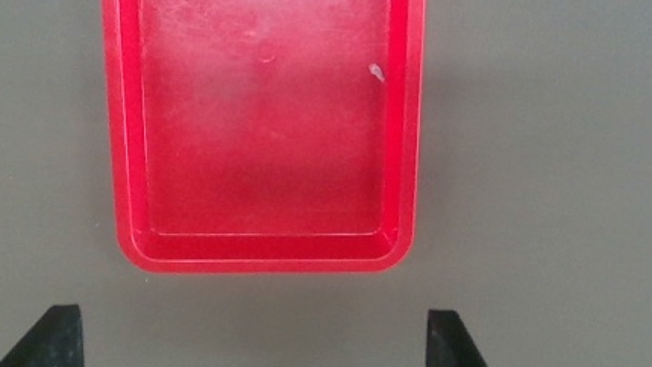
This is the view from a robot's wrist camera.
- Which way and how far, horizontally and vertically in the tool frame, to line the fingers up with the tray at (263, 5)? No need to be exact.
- Left 2 cm and up 11 cm.
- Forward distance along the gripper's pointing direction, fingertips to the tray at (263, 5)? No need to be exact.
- 36 cm.
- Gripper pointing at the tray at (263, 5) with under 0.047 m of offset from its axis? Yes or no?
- No.
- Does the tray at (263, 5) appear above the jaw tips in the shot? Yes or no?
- Yes.
